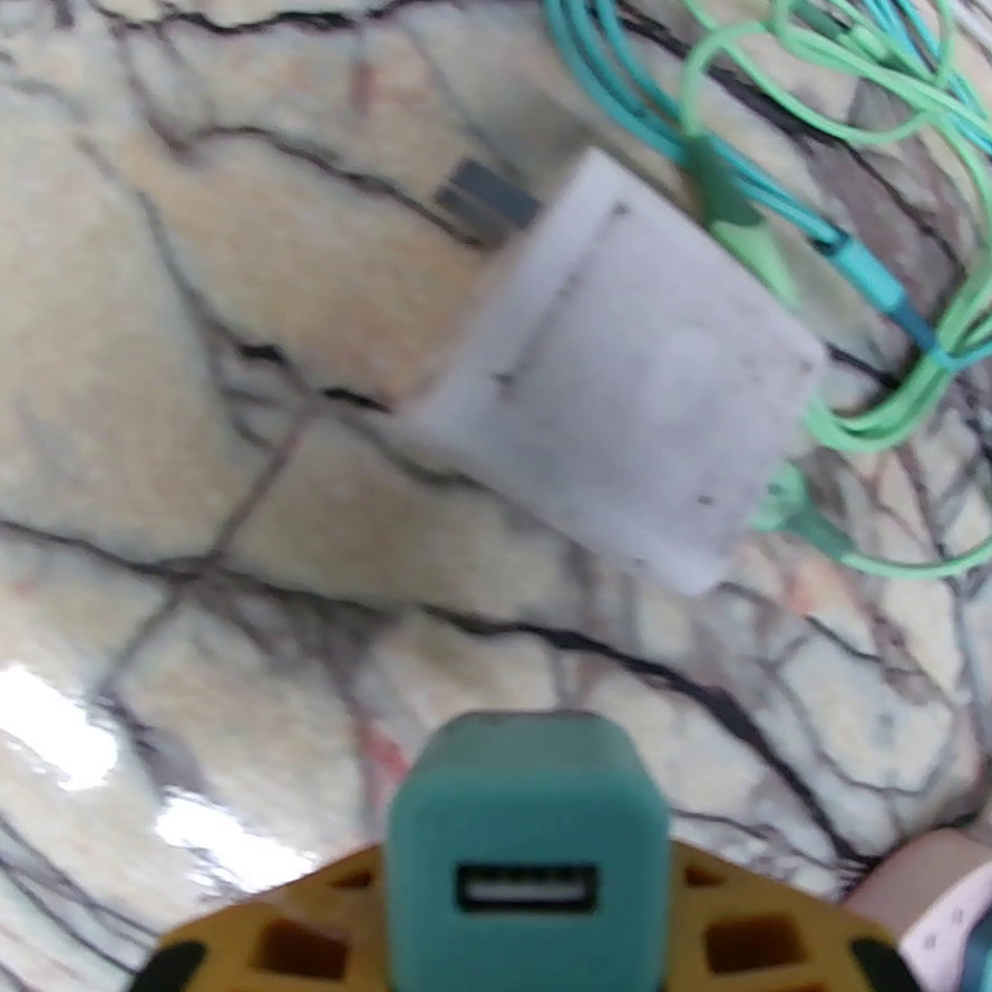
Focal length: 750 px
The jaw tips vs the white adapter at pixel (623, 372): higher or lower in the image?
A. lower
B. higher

A.

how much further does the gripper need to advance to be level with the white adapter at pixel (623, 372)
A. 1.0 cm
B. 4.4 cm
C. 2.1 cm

B.

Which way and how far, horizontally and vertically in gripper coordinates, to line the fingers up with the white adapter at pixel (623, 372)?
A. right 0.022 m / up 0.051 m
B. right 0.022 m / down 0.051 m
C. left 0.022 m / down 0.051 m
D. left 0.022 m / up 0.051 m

A.

